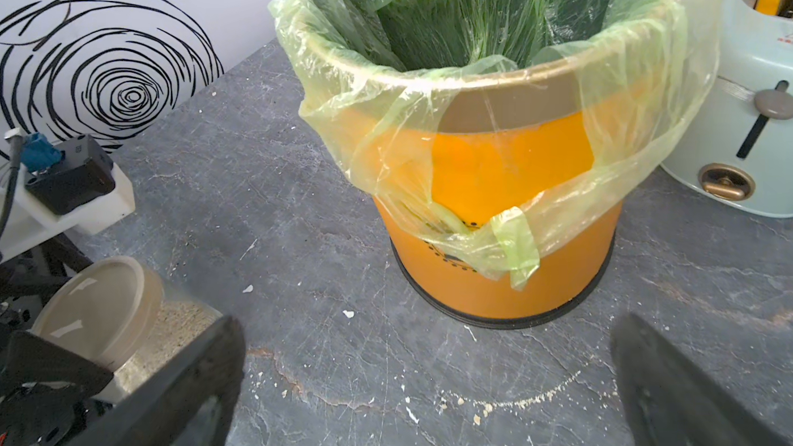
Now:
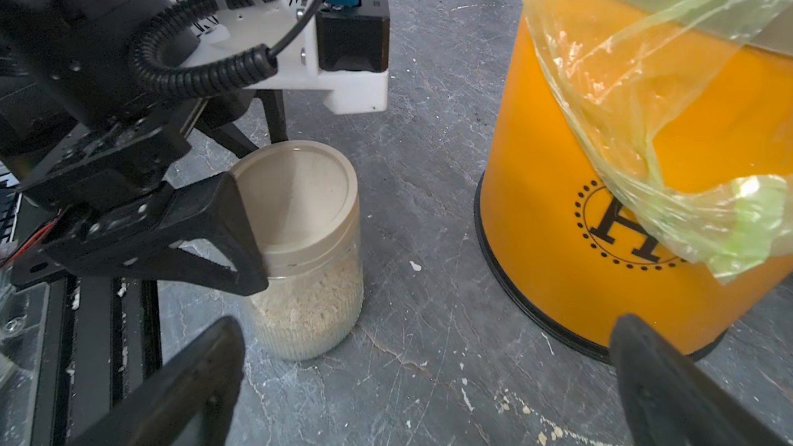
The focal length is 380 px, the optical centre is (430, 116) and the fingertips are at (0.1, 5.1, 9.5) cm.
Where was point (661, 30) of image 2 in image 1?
[383, 138]
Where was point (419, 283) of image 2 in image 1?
[354, 328]
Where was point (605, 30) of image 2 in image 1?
[354, 140]
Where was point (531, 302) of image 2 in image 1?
[448, 306]
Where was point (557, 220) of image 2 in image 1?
[424, 252]
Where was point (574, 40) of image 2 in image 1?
[342, 147]
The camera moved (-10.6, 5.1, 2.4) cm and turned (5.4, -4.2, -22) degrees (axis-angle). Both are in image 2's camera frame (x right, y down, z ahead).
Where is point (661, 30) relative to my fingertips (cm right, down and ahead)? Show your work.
Match in image 1: (383, 138)
Lens distortion: small
Corrected for the turn = (383, 138) rotated by (-5.4, 4.2, 22) degrees = (399, 159)
Shift in x = 399 - 661 = -262 px
Pixels from centre = 399 - 430 = -31 px
Depth = (focal length · move right - pixels from centre · move ahead) / shift = (380 · (-10.6) - (-31) · 2.4) / (-262) = (-4028 - (-74.4)) / (-262) = -3953.6 / (-262) = 15.1 cm
Right of the camera ≈ 9.2 cm
Down from the camera ≈ -3.2 cm
Offset = (right, down, depth) - fingertips = (9.2, -3.2, 15.1) - (0.1, 5.1, 9.5) = (9.1, -8.3, 5.6) cm
Is that point where the fingertips would close? no
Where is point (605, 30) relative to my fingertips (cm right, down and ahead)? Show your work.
Match in image 1: (354, 140)
Lens distortion: small
Corrected for the turn = (354, 140) rotated by (-5.4, 4.2, 22) degrees = (371, 150)
Shift in x = 371 - 605 = -234 px
Pixels from centre = 371 - 430 = -59 px
Depth = (focal length · move right - pixels from centre · move ahead) / shift = (380 · (-10.6) - (-59) · 2.4) / (-234) = (-4028 - (-141.6)) / (-234) = -3886.4 / (-234) = 16.6 cm
Right of the camera ≈ 7.7 cm
Down from the camera ≈ -3.5 cm
Offset = (right, down, depth) - fingertips = (7.7, -3.5, 16.6) - (0.1, 5.1, 9.5) = (7.6, -8.6, 7.1) cm
Is that point where the fingertips would close? no
